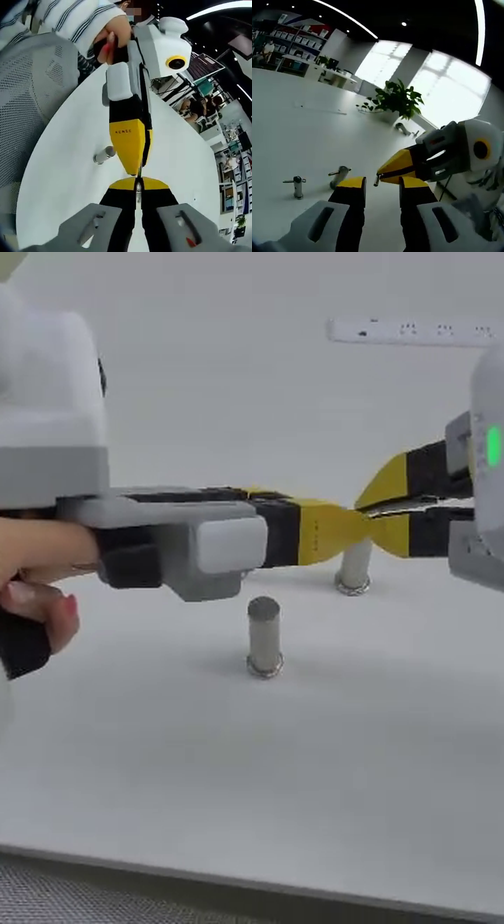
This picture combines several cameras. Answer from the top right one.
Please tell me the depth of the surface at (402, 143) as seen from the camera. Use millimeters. approx. 667 millimeters
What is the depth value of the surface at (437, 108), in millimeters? approx. 2226 millimeters
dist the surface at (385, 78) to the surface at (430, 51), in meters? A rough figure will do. approx. 1.62 meters
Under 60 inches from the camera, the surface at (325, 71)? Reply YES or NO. NO
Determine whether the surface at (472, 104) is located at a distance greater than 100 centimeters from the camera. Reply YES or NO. YES
